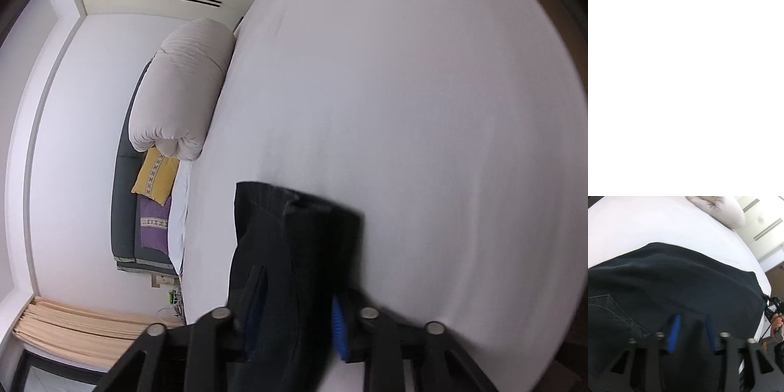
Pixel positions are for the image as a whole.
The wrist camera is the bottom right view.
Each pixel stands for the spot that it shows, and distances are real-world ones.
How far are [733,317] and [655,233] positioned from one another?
11.20 inches

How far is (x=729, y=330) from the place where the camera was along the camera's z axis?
0.550ft

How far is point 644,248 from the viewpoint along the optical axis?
14.7 centimetres

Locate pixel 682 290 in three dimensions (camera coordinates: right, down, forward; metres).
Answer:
(-0.006, -0.006, 0.148)

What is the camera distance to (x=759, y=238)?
4.963ft

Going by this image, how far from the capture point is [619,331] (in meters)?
0.09

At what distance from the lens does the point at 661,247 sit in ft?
0.54

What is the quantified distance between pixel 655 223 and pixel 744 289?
35.2cm

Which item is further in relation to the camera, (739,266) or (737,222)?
(737,222)

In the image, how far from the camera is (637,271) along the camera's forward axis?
119 millimetres

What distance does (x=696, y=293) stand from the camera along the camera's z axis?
15.9 cm

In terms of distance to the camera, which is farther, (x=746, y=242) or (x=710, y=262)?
(x=746, y=242)

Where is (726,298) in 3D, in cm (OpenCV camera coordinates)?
(9.1, 0.9, 19.6)

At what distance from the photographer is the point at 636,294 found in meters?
0.11

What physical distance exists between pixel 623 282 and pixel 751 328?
0.31 metres

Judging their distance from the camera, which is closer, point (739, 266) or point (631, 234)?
point (631, 234)

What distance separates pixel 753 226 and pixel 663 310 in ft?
9.54
